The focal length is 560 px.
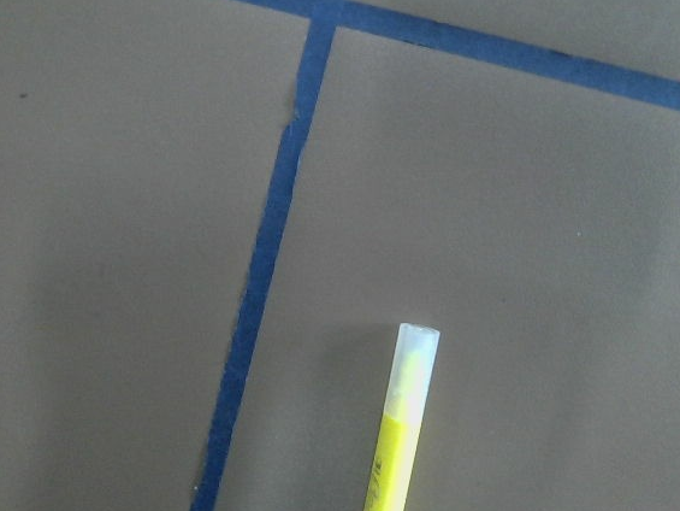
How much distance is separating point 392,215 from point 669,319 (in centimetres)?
11.5

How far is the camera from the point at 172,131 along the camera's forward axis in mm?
219

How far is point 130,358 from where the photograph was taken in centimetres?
22.7

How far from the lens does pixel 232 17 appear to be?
0.703ft

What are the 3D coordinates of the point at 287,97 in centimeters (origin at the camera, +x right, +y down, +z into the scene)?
(-2.1, -6.1, 21.6)

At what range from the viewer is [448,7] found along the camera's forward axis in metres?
0.212

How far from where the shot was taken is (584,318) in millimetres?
221

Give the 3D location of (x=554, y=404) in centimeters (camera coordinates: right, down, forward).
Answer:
(8.6, 6.0, 22.4)

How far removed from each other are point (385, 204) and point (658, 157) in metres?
0.104

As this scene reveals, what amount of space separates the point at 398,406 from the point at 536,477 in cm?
6.5

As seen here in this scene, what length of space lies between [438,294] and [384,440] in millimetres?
62

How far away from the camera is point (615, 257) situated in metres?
0.218

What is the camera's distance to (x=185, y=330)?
8.89 inches

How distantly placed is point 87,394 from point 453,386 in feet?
0.497

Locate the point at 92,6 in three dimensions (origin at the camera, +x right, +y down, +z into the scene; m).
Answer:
(-0.097, -0.097, 0.215)

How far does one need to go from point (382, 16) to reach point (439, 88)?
3.5 cm

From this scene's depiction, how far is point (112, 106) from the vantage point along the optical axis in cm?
21.9

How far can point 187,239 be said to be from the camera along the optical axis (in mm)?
222
